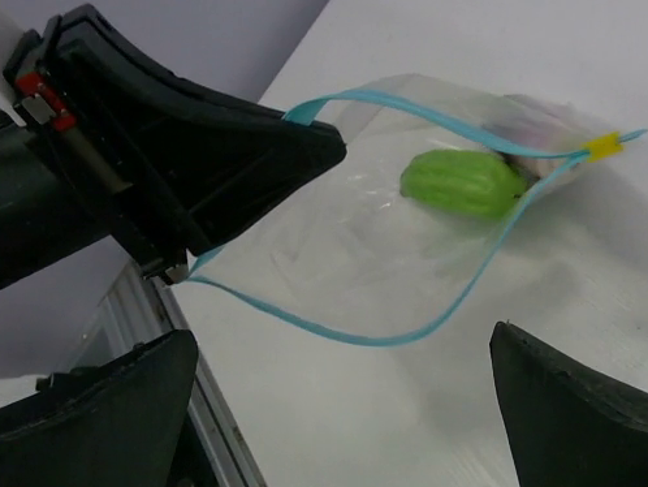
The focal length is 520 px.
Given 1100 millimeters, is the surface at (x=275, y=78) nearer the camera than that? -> yes
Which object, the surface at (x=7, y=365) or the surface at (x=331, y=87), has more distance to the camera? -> the surface at (x=7, y=365)
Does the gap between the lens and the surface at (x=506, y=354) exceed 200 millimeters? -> no
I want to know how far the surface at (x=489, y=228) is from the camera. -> approximately 404 millimeters
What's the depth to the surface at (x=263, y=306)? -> approximately 541 millimeters
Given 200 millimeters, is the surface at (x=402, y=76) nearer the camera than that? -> no
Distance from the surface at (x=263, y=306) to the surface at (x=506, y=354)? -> approximately 427 millimeters
